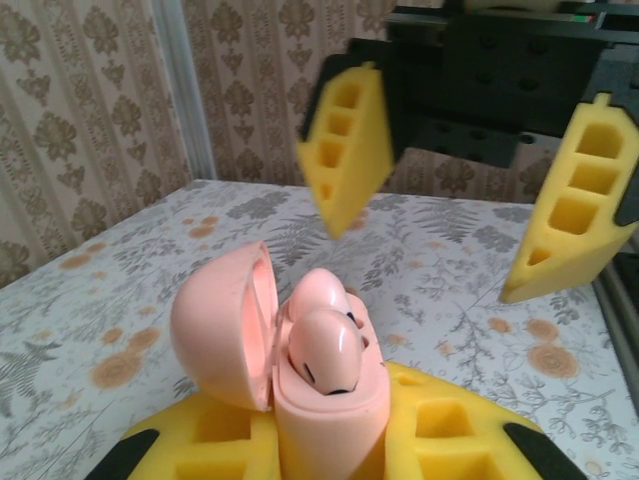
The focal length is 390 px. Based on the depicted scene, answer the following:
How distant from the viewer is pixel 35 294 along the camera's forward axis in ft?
1.621

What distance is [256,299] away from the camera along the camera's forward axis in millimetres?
75

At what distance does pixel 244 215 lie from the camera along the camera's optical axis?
26.05 inches

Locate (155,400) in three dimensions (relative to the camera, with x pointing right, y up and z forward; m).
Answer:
(-0.145, -0.138, 0.334)

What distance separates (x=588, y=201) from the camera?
4.37 inches

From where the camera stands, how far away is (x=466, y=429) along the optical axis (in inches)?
2.55

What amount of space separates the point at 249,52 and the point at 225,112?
13.4 centimetres

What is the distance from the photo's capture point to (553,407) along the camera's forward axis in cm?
30.0

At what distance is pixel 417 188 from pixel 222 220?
36.3 centimetres

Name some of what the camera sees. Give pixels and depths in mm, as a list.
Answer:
- charging case (329,410): 59 mm

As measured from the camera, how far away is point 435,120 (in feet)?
0.585

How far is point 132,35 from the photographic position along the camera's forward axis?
0.684 meters

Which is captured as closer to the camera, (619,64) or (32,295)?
(619,64)

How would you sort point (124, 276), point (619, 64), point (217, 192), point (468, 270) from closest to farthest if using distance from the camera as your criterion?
1. point (619, 64)
2. point (468, 270)
3. point (124, 276)
4. point (217, 192)

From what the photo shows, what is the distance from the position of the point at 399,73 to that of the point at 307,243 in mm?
406

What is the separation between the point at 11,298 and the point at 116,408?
28.0cm

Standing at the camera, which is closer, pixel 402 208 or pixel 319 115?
pixel 319 115

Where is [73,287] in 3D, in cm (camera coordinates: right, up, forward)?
(-32.5, -6.1, 50.2)
